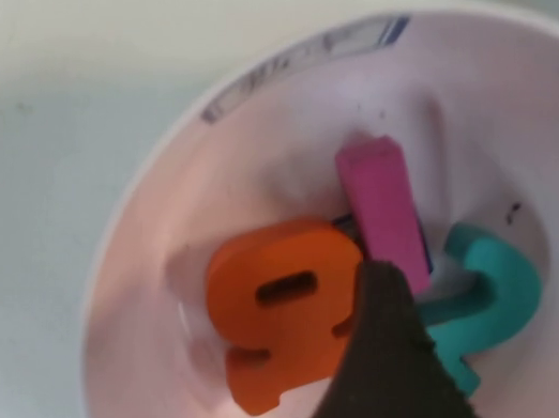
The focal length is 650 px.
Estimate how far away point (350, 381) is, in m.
0.07
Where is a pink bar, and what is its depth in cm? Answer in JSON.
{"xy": [384, 215], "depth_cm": 14.7}
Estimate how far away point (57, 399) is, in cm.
16.3
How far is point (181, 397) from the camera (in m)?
0.16
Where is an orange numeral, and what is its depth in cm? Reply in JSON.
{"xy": [277, 311], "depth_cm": 15.0}
